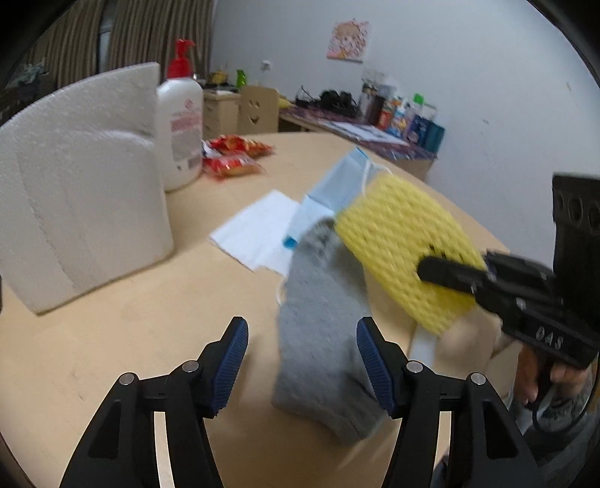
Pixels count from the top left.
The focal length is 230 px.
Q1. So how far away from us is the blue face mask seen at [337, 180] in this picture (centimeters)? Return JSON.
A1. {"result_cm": 23.6}

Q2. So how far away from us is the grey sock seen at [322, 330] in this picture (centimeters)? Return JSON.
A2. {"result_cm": 15.1}

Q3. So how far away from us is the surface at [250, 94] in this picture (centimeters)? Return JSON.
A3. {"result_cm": 83.4}

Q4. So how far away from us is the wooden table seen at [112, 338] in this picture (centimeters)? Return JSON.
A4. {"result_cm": 11.9}

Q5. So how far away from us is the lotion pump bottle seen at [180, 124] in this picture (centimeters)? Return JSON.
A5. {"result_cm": 20.5}

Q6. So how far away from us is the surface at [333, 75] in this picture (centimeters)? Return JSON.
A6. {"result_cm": 109.5}

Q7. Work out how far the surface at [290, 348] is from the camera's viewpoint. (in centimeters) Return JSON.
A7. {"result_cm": 14.1}

